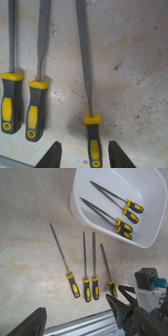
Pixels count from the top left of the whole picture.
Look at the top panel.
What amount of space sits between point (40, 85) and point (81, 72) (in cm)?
3.9

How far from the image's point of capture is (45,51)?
0.091 m

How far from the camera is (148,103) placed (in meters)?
0.093

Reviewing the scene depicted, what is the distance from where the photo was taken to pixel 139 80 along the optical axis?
0.089 m

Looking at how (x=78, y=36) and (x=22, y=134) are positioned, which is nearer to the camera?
(x=78, y=36)

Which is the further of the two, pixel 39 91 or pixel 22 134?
pixel 22 134

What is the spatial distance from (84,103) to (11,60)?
0.270ft

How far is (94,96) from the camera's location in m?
0.097

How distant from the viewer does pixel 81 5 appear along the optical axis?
0.080 meters

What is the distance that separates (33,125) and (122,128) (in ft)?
0.307

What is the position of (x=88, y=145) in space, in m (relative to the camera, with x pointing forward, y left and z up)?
(0.098, -0.005, -0.061)

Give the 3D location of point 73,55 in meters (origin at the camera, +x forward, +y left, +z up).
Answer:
(0.090, 0.010, 0.025)

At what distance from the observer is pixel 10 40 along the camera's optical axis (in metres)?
0.089

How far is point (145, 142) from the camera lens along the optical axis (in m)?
0.103

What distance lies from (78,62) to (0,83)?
8.5 cm

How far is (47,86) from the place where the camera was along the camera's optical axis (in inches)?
3.70

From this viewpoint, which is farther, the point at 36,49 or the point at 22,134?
the point at 22,134

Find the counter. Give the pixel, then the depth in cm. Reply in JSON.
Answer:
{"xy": [156, 72], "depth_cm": 8.6}
